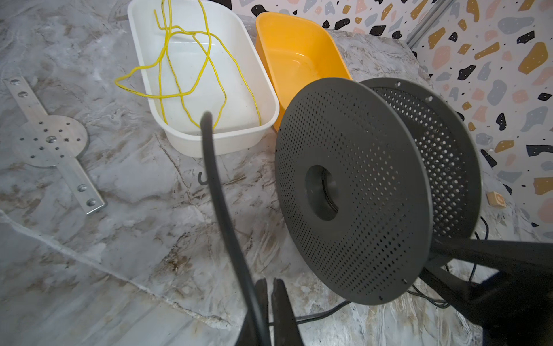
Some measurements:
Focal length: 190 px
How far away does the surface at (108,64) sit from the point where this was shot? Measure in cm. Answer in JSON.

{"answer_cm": 29.4}

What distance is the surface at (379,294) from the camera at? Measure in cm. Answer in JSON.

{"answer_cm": 15.6}

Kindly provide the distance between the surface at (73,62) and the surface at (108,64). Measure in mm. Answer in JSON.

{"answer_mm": 41}

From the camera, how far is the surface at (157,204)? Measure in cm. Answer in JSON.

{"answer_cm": 24.2}

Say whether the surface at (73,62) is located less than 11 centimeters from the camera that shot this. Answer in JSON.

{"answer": false}

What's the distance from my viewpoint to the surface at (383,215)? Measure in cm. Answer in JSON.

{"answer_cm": 13.9}

